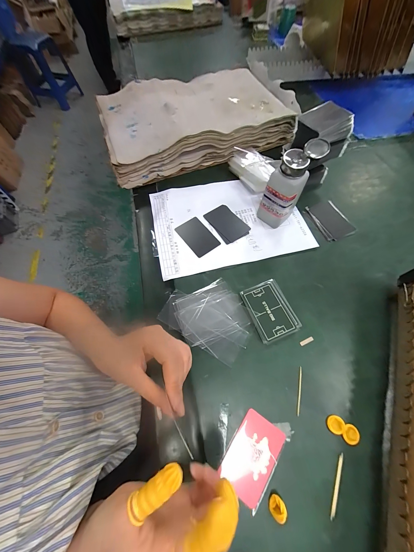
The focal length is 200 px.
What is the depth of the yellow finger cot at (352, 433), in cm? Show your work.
Edges: (351, 423), (351, 446)
Physical size ~ 2.8 cm
Size in the image = 446 - 423 = 23 px
Distance = focal length * physical size / size in the image = 200 * 2.8 / 23 = 24.3 cm
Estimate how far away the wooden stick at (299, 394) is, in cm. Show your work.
Edges: (301, 366), (297, 416)
Physical size ~ 7.0 cm
Size in the image = sqrt((301 - 297)**2 + (416 - 366)**2) = 50 px
Distance = focal length * physical size / size in the image = 200 * 7.0 / 50 = 28.0 cm
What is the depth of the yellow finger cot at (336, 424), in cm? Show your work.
Edges: (335, 415), (335, 435)
Physical size ~ 2.6 cm
Size in the image = 435 - 415 = 20 px
Distance = focal length * physical size / size in the image = 200 * 2.6 / 20 = 26.0 cm
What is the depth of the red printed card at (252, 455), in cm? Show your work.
Edges: (272, 423), (238, 498)
Physical size ~ 10.3 cm
Size in the image = sqrt((272 - 238)**2 + (498 - 423)**2) = 82 px
Distance = focal length * physical size / size in the image = 200 * 10.3 / 82 = 25.1 cm
